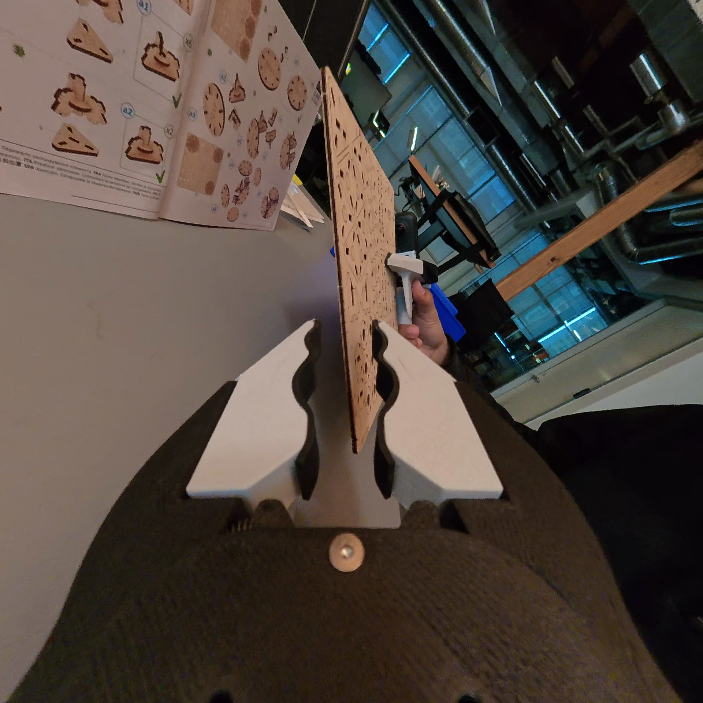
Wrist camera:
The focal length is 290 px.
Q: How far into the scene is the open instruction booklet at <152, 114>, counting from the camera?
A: 0.181 m.
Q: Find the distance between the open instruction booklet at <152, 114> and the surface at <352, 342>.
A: 0.190 m.
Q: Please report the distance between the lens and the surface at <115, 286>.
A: 0.161 m.
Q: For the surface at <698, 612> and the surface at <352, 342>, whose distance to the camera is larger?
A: The surface at <698, 612>.
